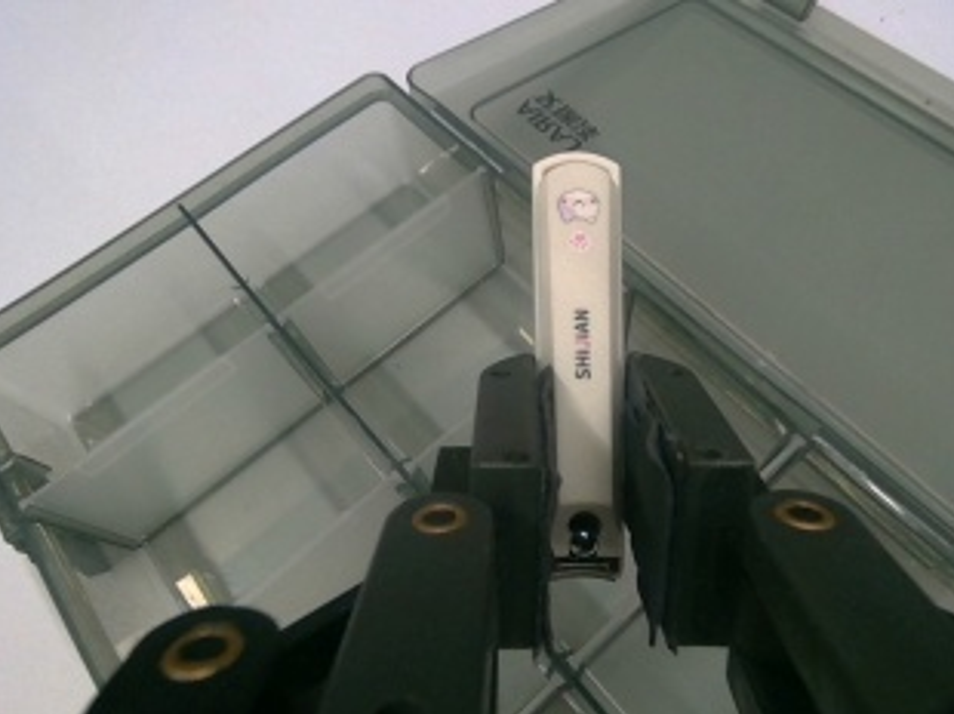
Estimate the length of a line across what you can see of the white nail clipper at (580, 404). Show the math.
True span ≈ 5.8 cm
Edges: (576, 155), (583, 573)
Apparent span = sqrt((583 - 576)^2 + (573 - 155)^2) = 418 px
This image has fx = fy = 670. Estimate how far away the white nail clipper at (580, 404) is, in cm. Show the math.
Depth = focal length * true span / apparent span = 670 * 5.8 / 418 = 9.3 cm
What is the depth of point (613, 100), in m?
0.217
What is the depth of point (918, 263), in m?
0.188
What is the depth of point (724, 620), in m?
0.077
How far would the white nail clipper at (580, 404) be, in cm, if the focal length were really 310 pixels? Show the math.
Depth = focal length * true span / apparent span = 310 * 5.8 / 418 = 4.3 cm
